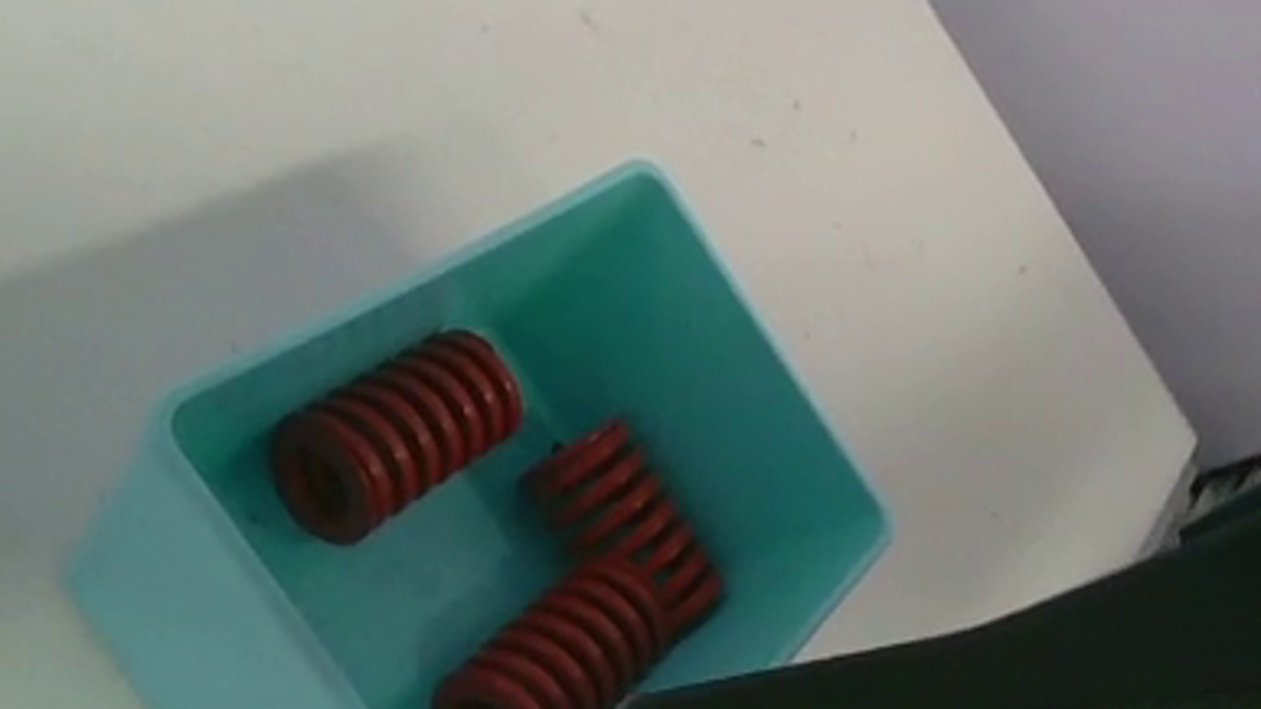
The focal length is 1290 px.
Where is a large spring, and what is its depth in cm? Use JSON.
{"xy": [602, 491], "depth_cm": 30.3}
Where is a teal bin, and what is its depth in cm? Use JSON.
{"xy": [289, 655], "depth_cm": 19.7}
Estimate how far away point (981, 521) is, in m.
0.472
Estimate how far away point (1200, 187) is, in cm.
60.7
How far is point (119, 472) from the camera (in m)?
0.255
